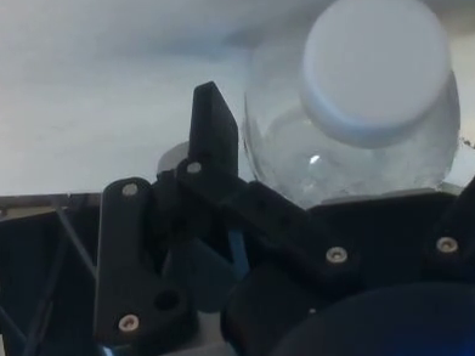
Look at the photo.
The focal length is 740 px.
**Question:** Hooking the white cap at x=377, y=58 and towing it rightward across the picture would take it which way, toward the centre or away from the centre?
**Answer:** away from the centre

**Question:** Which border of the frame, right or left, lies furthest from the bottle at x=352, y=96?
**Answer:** left

